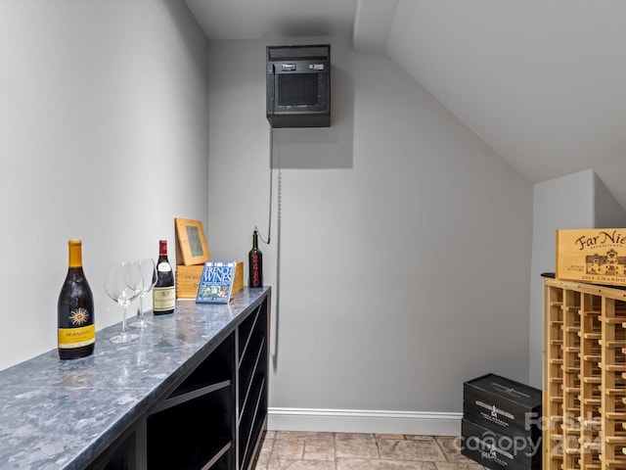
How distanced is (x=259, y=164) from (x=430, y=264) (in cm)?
135

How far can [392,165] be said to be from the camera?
2.42m

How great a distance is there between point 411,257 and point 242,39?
188cm

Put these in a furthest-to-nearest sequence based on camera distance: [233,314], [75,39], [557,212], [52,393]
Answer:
[557,212]
[233,314]
[75,39]
[52,393]

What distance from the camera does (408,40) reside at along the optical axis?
2115mm

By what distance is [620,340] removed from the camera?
141 centimetres

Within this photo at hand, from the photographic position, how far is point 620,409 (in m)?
1.39

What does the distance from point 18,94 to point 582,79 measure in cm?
199

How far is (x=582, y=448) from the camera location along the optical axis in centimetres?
149

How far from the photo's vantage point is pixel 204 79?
7.91ft

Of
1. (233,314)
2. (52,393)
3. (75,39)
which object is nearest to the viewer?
(52,393)

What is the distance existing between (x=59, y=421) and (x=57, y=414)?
0.12 ft

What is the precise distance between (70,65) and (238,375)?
1.35 metres

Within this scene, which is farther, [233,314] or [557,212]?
[557,212]

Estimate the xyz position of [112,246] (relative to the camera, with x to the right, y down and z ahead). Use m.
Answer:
(-0.78, 0.04, 1.41)

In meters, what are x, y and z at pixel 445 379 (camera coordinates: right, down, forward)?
(0.88, 0.96, 2.39)

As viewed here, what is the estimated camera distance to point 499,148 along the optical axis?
232cm

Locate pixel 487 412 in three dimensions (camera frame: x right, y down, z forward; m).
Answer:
(1.00, 1.02, 2.06)

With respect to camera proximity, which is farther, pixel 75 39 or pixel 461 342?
pixel 461 342

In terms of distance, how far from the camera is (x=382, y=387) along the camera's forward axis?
7.91ft

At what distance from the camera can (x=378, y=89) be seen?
2420mm

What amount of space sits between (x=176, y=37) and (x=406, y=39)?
131 centimetres

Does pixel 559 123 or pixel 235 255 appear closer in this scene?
pixel 559 123
